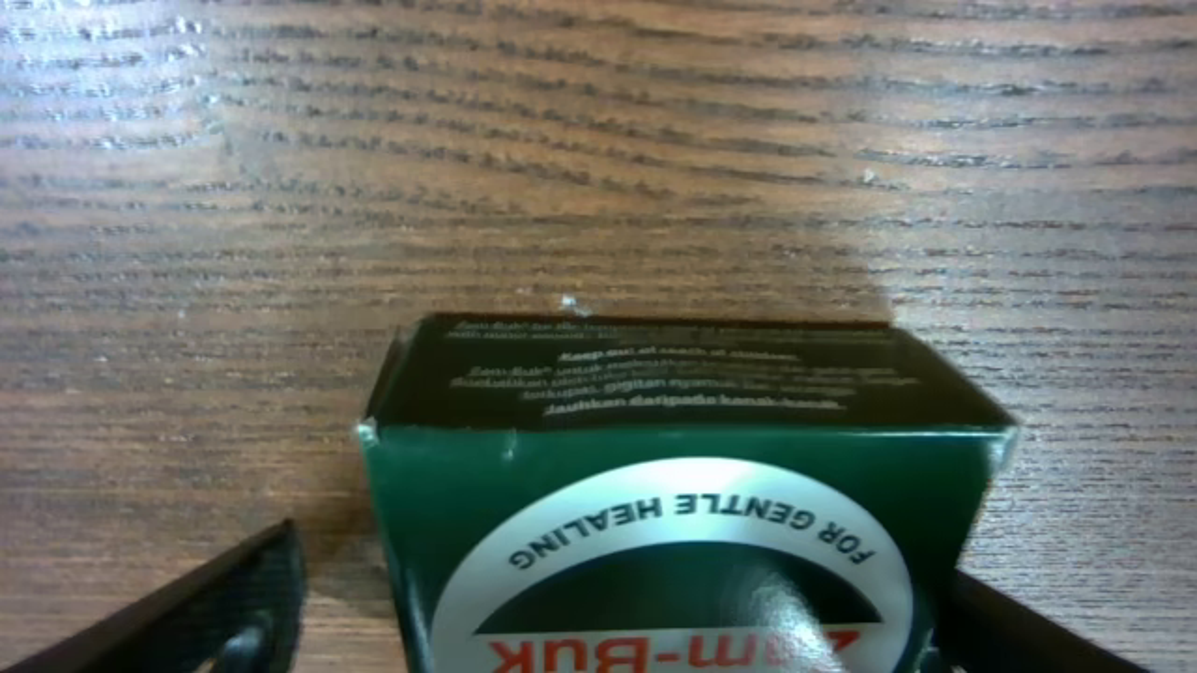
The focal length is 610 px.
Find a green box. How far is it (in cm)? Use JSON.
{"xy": [679, 492], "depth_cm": 6.1}
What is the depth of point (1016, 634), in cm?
6.2
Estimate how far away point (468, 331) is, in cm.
7.7
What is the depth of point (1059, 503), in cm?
9.7
